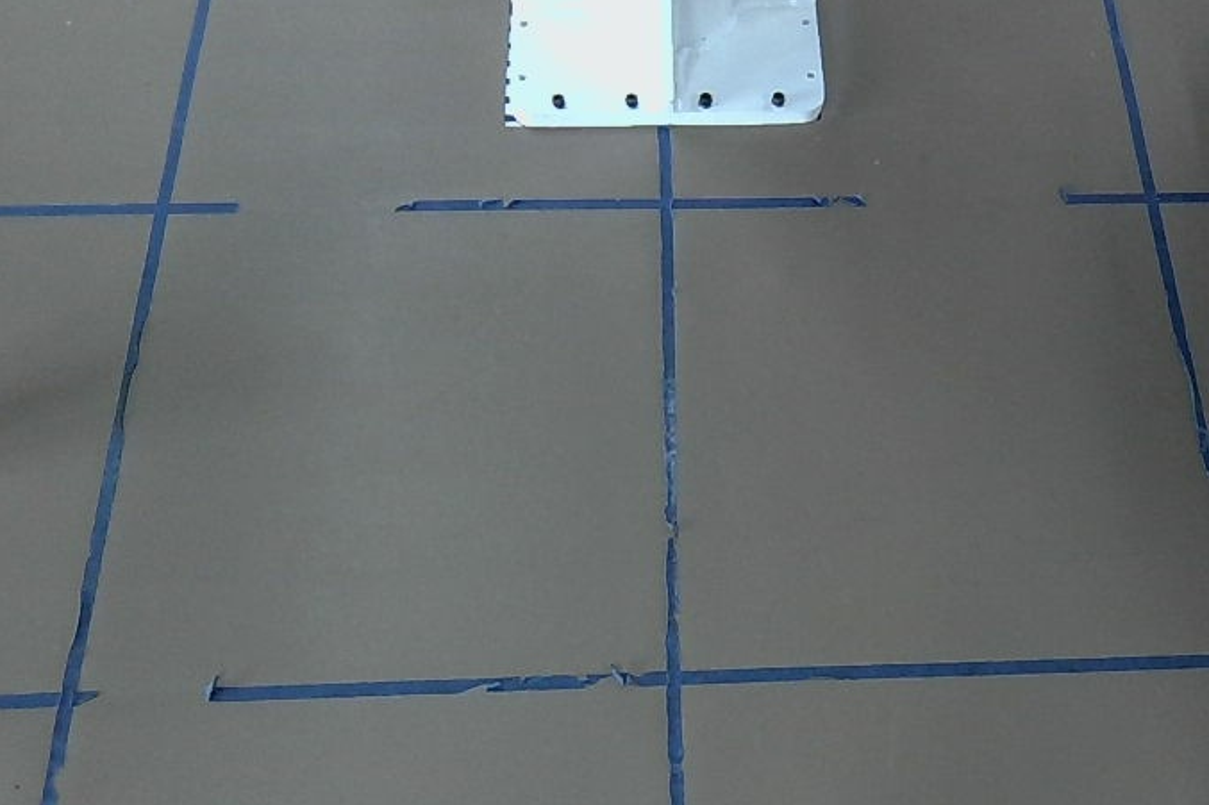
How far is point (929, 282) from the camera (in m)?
0.97
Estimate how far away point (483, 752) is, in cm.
81.0
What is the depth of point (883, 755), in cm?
81.9
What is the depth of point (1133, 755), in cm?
82.7
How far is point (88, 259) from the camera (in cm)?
95.6
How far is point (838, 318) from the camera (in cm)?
96.0
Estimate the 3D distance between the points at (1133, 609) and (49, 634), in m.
0.74
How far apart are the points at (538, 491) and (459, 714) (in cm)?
17.0
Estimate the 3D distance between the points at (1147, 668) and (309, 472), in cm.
60.6
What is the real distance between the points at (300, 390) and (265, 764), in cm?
28.1
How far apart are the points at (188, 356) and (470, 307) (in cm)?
21.0
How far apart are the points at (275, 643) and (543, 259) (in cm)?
35.7
